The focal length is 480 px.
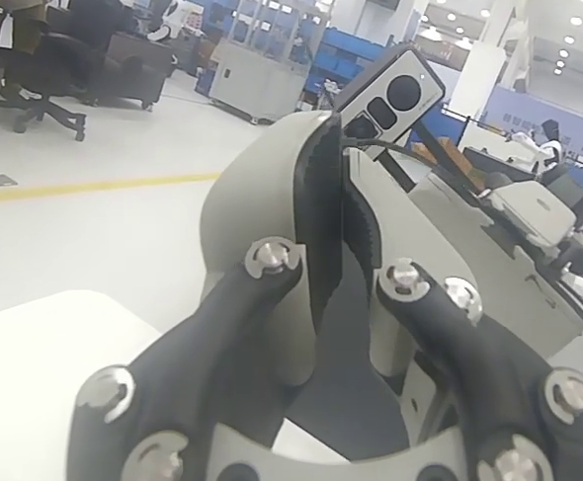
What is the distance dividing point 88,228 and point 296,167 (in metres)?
2.378

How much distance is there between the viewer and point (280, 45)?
5599 millimetres

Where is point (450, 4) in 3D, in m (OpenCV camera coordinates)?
(2.368, -3.522, 6.466)

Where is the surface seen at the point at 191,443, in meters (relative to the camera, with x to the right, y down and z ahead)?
(-0.013, 0.026, 0.068)

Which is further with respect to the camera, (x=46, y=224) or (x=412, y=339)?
(x=46, y=224)

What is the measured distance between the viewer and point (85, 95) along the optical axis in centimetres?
389.0

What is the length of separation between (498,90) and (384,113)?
719.2cm

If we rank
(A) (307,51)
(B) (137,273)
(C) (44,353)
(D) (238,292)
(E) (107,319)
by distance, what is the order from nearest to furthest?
(D) (238,292)
(C) (44,353)
(E) (107,319)
(B) (137,273)
(A) (307,51)

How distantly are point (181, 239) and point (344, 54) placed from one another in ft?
14.293

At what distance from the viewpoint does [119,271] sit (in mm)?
2090

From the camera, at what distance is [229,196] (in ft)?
0.362

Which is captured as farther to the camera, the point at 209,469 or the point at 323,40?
the point at 323,40

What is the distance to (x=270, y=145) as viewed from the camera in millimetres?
113

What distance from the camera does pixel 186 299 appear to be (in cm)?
209.4

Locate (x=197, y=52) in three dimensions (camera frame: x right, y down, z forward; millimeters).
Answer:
(-1283, -2503, 6195)

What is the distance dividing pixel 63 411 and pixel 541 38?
7.899m

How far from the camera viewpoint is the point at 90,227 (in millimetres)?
2317

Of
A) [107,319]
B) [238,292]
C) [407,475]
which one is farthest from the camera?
[107,319]

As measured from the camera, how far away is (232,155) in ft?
13.863

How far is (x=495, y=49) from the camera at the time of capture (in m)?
6.358

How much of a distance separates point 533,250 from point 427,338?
2.31 inches

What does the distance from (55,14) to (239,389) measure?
4316mm
